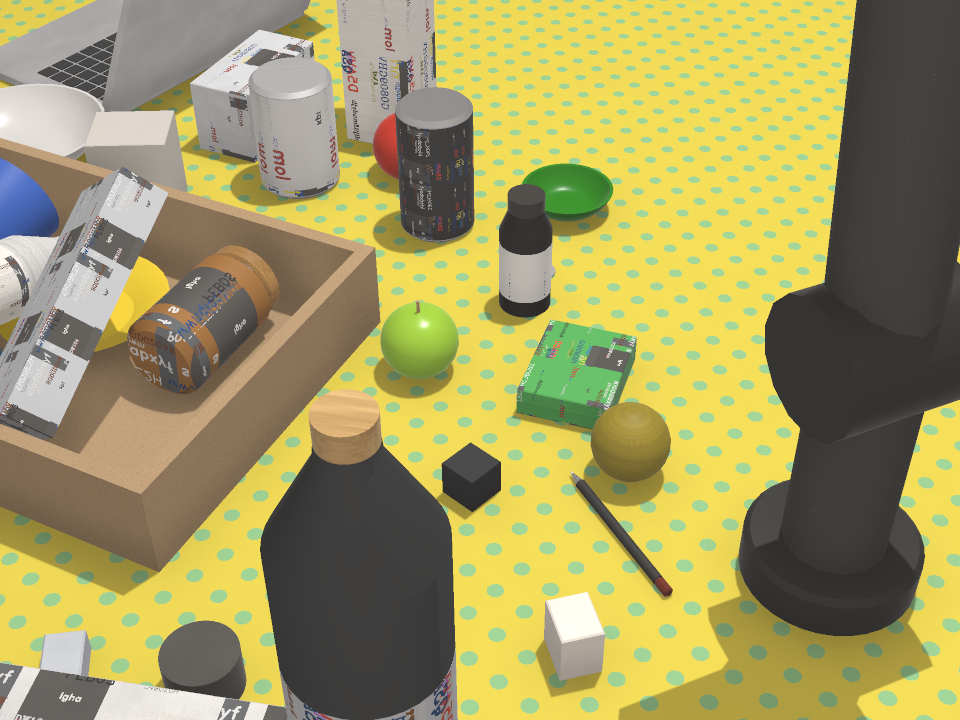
| pixel (359, 701) depth estimate | 24.9 inches |
| the bowl at (571, 190) depth estimate | 49.6 inches |
| the jar at (203, 319) depth estimate | 40.2 inches |
| the cylinder at (203, 660) depth estimate | 32.3 inches |
| the box at (576, 374) depth estimate | 40.6 inches |
| pixel (316, 126) depth estimate | 47.9 inches |
| distance between the box at (576, 374) and the bowl at (571, 190) | 11.2 inches |
